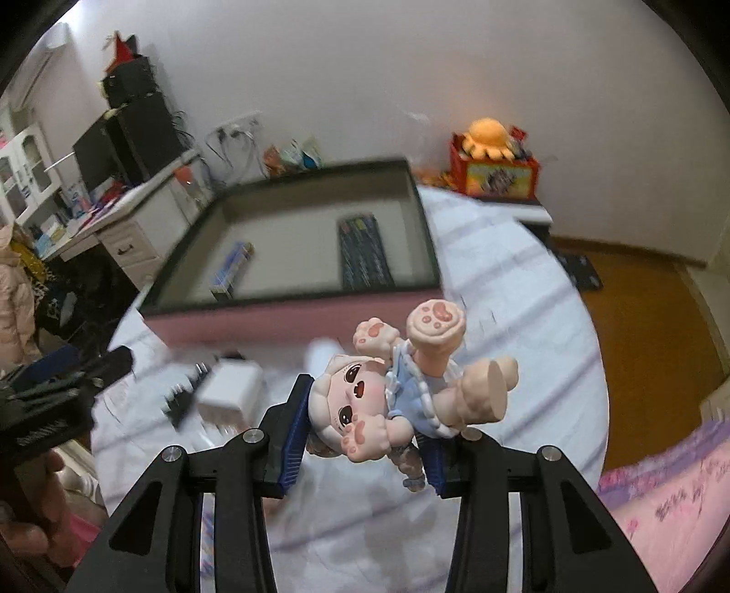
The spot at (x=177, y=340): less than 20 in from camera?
yes
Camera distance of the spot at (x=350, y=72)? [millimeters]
780 mm
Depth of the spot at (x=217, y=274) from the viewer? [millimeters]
315 mm
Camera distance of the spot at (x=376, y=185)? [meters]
0.356 m
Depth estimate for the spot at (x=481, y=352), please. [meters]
0.204 m
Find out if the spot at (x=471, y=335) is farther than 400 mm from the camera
no
